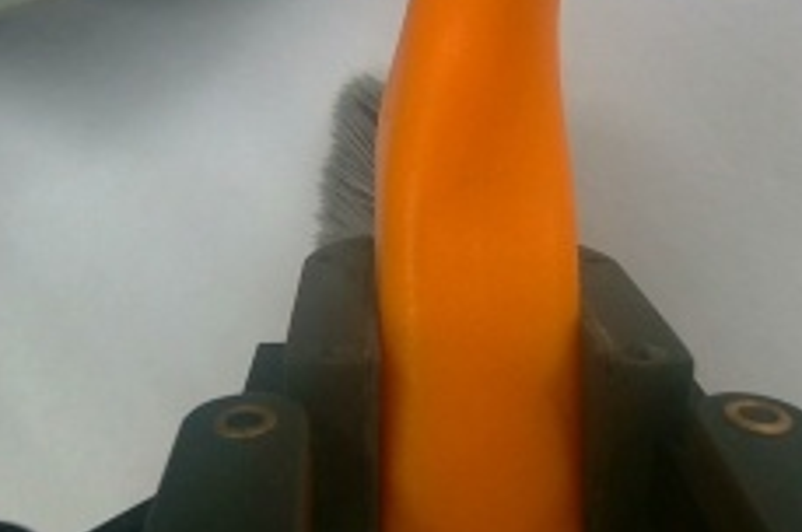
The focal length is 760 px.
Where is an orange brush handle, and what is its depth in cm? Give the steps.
Position in the image: (478, 278)
Edges: (383, 311), (576, 311)
Apparent size = 576 − 383 = 193 px
True size ≈ 1.8 cm
Depth = focal length × true size ÷ apparent size = 760 × 1.8 ÷ 193 = 7.1 cm
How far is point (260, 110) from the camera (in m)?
0.152
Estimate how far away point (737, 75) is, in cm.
12.1
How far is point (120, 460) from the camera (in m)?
0.164
